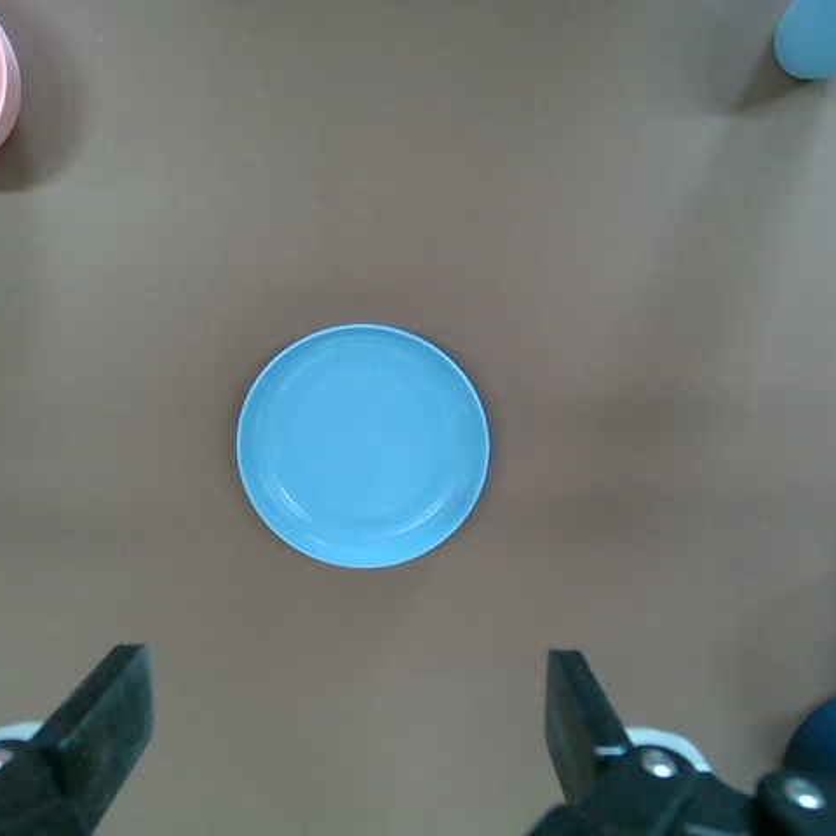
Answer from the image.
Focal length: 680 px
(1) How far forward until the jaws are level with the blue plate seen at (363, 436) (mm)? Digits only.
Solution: 386
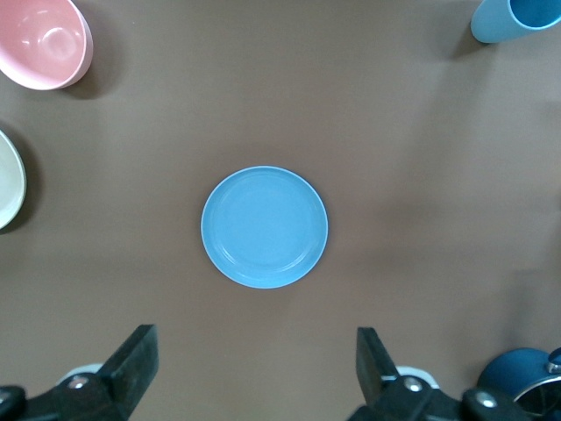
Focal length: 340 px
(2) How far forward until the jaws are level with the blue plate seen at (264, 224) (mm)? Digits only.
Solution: 386
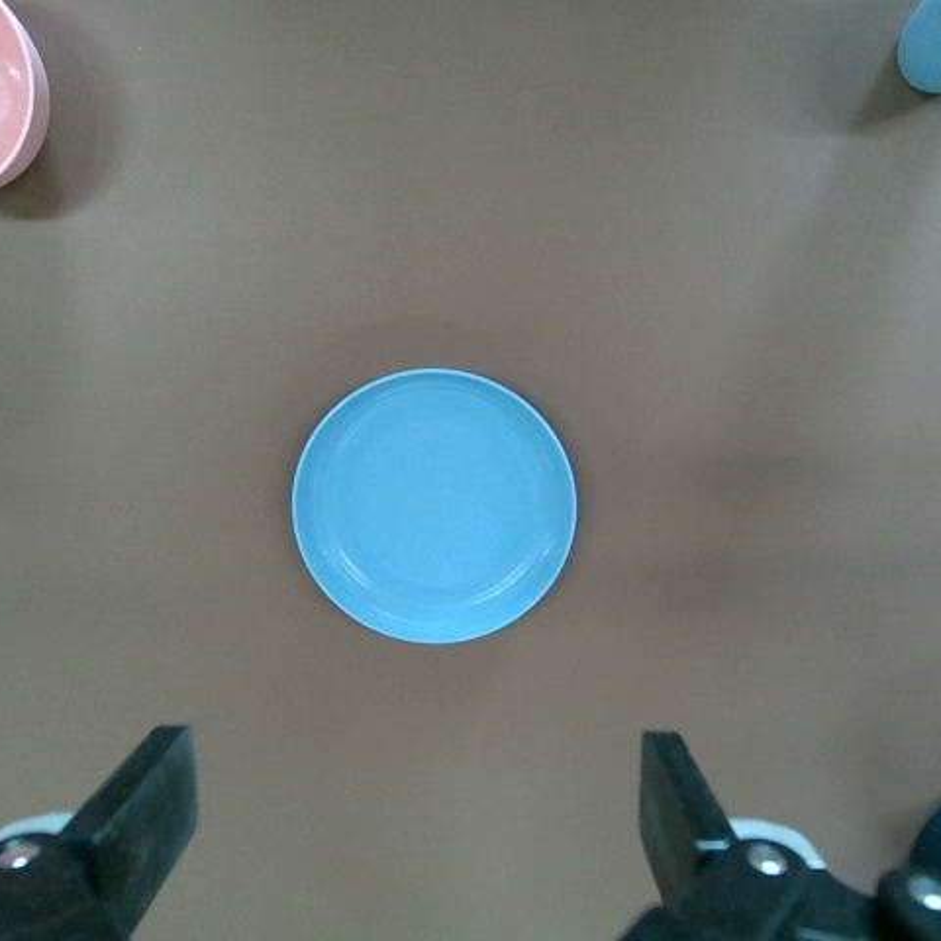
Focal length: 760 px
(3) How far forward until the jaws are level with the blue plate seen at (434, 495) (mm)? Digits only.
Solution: 385
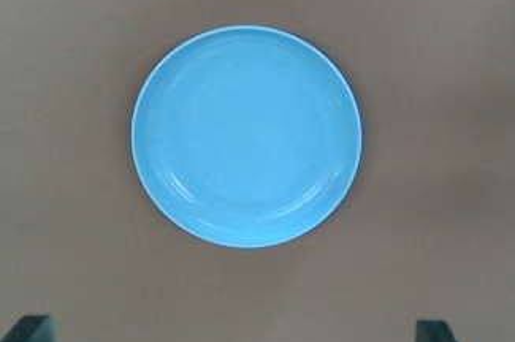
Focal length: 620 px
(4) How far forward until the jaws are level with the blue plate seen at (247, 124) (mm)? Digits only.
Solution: 384
